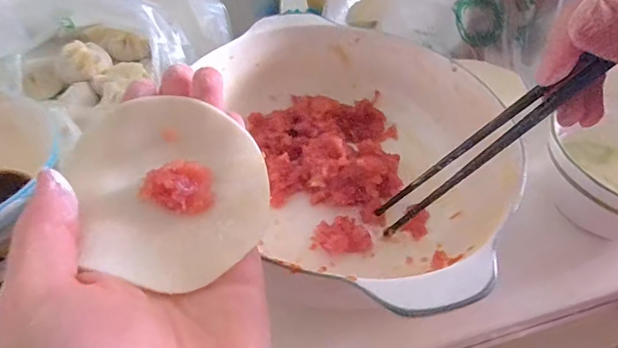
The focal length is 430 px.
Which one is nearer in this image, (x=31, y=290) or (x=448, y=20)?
(x=31, y=290)

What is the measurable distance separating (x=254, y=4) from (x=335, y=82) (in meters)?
0.133

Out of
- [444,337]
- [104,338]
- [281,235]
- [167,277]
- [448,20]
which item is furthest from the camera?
[448,20]

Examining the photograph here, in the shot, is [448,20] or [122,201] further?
[448,20]

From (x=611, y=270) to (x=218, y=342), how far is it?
0.291 meters

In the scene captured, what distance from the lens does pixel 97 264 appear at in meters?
0.143

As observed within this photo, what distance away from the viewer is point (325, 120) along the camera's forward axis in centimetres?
32.3

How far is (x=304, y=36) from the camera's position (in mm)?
336

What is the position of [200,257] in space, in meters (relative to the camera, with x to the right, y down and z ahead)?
(-0.039, 0.030, 0.155)

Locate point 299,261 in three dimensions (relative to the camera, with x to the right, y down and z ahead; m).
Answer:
(-0.006, 0.055, 0.269)

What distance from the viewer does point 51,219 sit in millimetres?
137

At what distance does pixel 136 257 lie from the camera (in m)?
0.150

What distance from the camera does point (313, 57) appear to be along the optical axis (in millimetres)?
346

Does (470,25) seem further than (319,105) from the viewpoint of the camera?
Yes

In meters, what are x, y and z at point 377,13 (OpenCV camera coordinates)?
(0.068, -0.160, 0.429)

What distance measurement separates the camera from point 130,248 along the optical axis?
0.151 m

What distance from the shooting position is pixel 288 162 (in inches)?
11.86

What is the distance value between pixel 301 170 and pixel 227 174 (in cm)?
13.3

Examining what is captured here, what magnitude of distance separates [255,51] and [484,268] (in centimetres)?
22.3

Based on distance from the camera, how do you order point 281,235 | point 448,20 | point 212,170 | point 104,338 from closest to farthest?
point 104,338 < point 212,170 < point 281,235 < point 448,20

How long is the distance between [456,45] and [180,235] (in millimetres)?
359

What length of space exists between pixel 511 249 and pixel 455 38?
8.26 inches

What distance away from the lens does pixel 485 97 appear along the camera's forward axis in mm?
296
